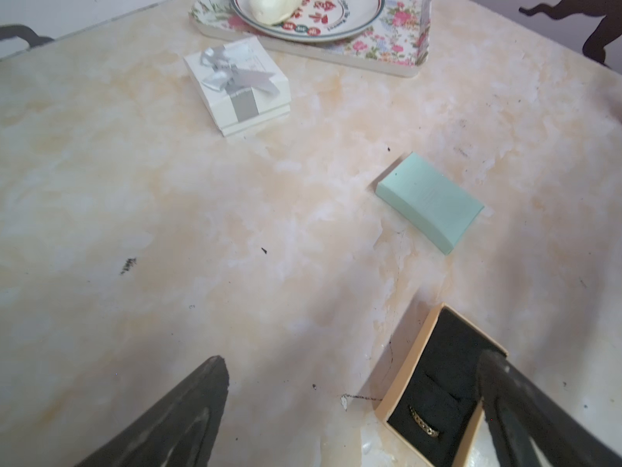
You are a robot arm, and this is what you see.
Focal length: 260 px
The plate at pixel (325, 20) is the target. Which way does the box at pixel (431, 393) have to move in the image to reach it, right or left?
Left
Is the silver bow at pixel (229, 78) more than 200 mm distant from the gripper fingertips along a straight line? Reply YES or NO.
YES
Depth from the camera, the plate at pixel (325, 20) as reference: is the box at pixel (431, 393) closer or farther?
Closer
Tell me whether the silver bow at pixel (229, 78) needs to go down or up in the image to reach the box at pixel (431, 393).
Down
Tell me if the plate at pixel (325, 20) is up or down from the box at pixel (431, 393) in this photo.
Up
